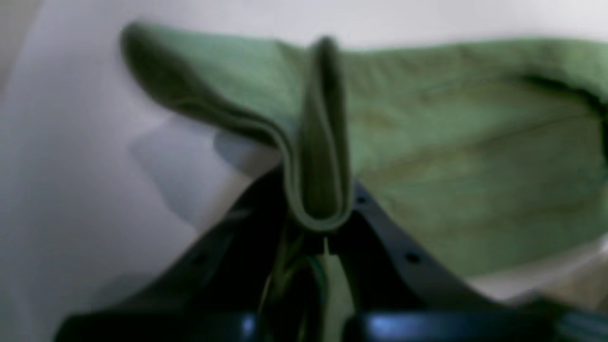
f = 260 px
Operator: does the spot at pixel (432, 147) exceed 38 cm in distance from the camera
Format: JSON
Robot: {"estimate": false}
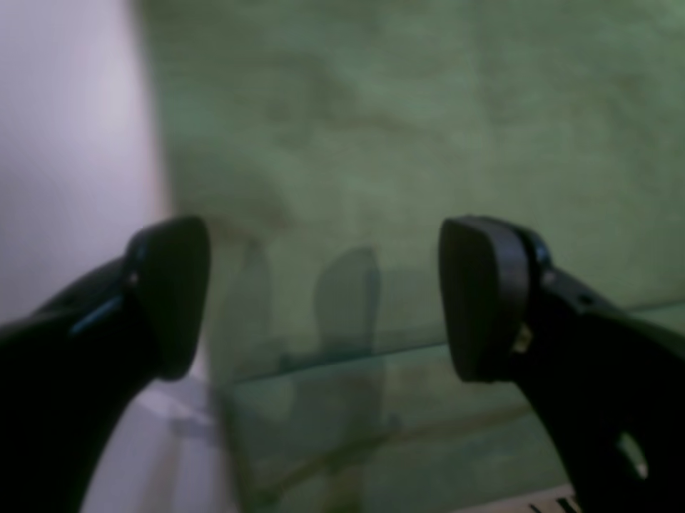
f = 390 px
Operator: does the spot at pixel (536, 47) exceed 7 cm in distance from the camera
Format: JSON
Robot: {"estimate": true}
